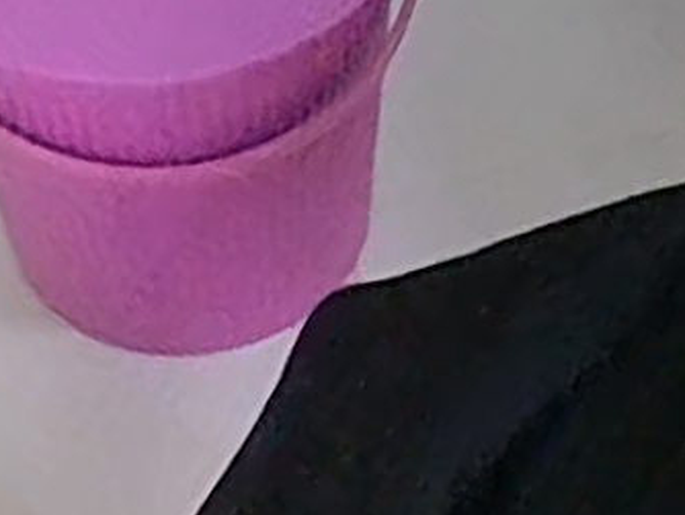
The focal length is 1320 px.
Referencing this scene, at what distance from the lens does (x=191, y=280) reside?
0.776m

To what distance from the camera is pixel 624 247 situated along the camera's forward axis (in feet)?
1.022

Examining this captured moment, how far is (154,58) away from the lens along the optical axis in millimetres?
592

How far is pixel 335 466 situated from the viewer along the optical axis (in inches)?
12.33

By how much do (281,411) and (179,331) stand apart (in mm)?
490

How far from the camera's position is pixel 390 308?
0.321 meters

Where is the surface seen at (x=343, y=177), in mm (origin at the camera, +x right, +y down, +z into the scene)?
(1, -45, 736)

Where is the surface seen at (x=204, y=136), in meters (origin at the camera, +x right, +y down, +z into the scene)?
(-0.065, -0.057, 0.624)

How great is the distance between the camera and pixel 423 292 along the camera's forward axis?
322 millimetres

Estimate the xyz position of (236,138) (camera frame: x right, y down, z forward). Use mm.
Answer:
(-50, -57, 630)

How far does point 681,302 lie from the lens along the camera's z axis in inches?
12.11

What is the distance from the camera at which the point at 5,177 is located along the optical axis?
0.751 m

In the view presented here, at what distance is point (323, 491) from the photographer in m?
0.311

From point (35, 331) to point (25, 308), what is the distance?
0.015 metres

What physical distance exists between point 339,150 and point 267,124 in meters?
0.102
